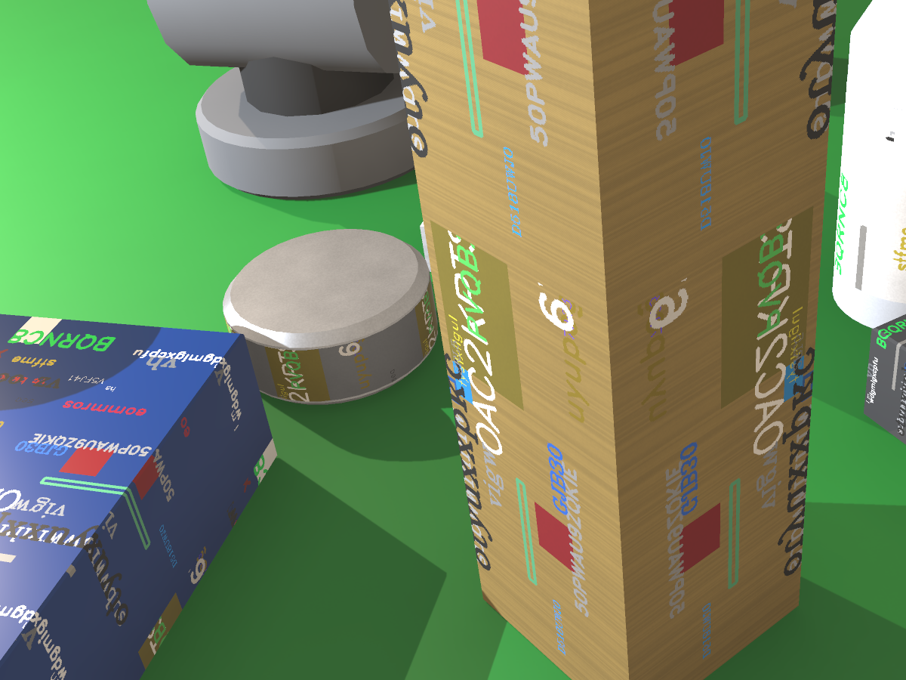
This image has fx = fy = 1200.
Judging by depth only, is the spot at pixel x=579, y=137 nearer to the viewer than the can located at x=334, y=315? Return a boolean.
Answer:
true
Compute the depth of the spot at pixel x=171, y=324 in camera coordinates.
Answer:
0.536 metres
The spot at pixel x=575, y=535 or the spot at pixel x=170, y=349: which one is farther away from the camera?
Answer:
the spot at pixel x=170, y=349
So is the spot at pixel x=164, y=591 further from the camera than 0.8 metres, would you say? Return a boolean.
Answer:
false
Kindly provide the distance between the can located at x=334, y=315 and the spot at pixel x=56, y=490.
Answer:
0.136 metres
